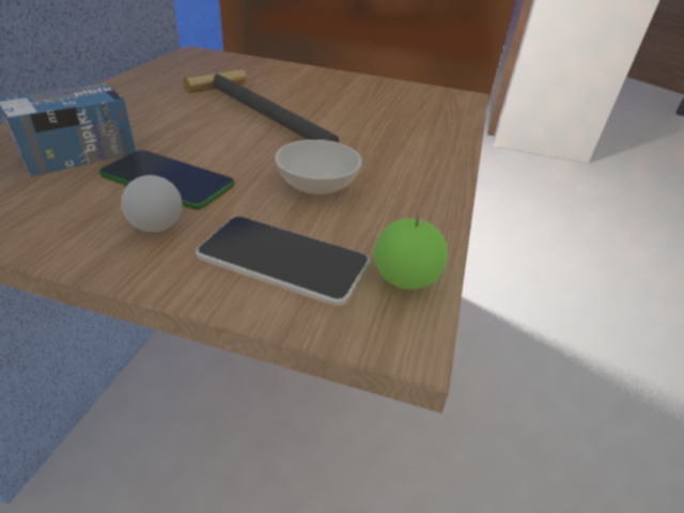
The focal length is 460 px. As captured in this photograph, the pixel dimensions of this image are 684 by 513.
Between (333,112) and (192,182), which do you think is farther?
(333,112)

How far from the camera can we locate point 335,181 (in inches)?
20.59

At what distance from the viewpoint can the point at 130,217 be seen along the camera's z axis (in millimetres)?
447

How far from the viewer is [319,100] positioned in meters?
0.81

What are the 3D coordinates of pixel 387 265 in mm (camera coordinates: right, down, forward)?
(40, 8, 407)

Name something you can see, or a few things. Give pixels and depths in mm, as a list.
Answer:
- box (68, 127): 544 mm
- phone (285, 260): 444 mm
- ball (151, 203): 441 mm
- hammer (255, 102): 733 mm

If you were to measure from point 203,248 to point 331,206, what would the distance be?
161mm

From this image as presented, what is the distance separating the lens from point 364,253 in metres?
0.47

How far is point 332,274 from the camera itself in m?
0.43

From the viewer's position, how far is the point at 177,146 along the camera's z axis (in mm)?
634

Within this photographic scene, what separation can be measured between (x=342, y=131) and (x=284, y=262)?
0.34m

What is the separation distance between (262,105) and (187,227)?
1.029ft

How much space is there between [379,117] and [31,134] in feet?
1.62

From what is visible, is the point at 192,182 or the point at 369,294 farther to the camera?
the point at 192,182

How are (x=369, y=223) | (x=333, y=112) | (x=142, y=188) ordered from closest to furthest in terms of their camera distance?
(x=142, y=188) → (x=369, y=223) → (x=333, y=112)

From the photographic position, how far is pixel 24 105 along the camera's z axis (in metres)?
0.53

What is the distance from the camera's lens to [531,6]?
2056 mm

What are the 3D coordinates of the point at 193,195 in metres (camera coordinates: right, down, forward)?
(-0.168, -0.070, 0.525)
